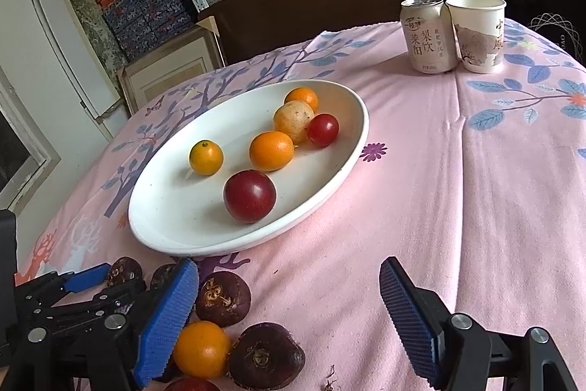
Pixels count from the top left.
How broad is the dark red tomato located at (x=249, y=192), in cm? ~4.1 cm.
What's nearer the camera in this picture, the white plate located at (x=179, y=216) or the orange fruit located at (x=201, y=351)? The orange fruit.
